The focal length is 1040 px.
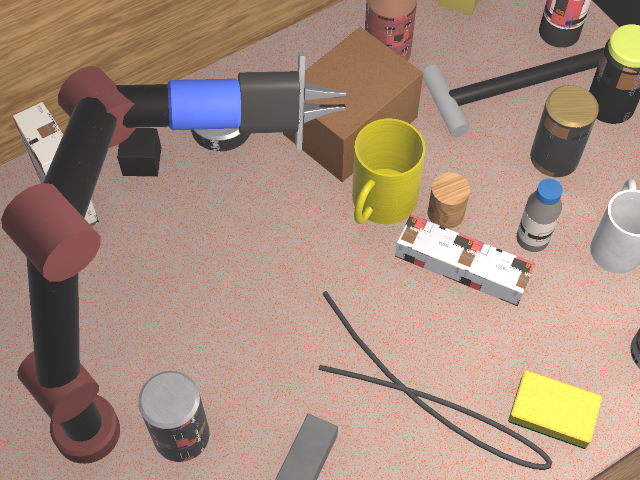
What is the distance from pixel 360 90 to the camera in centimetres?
134.6

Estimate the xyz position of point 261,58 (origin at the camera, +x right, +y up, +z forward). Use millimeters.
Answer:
(-84, 262, 1499)

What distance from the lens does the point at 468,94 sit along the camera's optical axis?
143.8 cm

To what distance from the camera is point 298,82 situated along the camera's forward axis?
1070 mm

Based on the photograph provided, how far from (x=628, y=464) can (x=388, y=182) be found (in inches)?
43.95

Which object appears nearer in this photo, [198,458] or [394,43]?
[198,458]

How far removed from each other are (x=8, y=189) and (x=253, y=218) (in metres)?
0.332

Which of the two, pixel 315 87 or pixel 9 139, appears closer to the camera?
pixel 315 87

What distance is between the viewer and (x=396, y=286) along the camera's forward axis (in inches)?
51.82

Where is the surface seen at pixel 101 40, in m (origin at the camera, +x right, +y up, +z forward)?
(-0.326, 0.298, 1.552)

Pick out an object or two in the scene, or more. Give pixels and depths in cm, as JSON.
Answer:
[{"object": "mug", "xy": [615, 241], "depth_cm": 127.0}]

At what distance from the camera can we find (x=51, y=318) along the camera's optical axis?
0.951 metres

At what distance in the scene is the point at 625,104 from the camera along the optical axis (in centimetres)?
139.7

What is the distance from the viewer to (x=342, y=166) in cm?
136.0

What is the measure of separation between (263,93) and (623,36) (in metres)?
0.539

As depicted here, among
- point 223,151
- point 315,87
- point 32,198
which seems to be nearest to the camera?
point 32,198

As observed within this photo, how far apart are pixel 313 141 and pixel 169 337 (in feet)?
1.052

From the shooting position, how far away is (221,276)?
1.323m
